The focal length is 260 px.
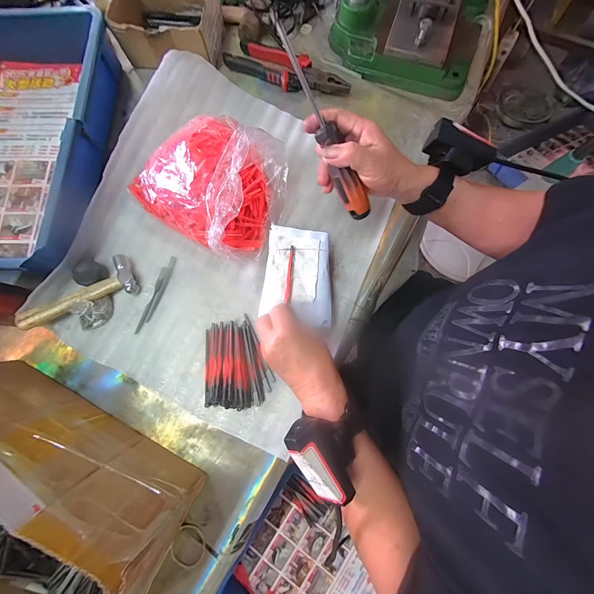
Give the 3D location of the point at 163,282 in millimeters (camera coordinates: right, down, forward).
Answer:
(-201, -22, 388)

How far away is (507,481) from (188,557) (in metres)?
0.37

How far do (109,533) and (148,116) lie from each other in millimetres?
528

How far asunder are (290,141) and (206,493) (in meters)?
0.54

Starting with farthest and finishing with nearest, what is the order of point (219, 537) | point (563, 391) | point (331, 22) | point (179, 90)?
1. point (331, 22)
2. point (179, 90)
3. point (219, 537)
4. point (563, 391)

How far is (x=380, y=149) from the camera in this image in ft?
0.87

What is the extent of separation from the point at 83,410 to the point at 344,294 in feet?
1.23

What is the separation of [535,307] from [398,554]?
227 millimetres

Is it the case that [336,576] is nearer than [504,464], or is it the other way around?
[504,464]

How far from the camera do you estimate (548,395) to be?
5.95 inches

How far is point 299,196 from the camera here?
0.41 meters

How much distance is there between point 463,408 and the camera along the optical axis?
0.635 ft

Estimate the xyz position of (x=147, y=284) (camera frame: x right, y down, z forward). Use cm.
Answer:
(-22.4, -1.9, 38.8)

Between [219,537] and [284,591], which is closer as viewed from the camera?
[219,537]

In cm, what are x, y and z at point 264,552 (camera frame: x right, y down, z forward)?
(-6.8, 53.8, 54.6)

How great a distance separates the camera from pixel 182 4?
0.47 m

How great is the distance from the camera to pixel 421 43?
0.43 metres

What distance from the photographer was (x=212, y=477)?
1.102ft

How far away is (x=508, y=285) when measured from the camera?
0.21m

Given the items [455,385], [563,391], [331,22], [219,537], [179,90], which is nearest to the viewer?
[563,391]

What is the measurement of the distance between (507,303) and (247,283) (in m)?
0.30

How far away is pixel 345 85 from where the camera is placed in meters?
0.44

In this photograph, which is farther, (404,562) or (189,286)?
(189,286)
